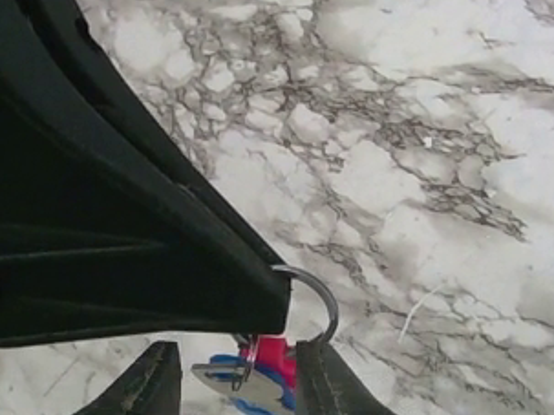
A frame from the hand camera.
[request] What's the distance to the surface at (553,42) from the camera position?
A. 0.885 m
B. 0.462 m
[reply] B
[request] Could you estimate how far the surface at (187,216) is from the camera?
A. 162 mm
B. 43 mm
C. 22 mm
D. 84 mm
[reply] A
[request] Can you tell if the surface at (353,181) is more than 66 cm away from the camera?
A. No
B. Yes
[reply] A
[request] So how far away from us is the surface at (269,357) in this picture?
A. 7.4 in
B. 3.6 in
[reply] A
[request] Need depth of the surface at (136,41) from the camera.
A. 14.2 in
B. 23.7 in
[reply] B
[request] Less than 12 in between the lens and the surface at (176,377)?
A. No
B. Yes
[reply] B
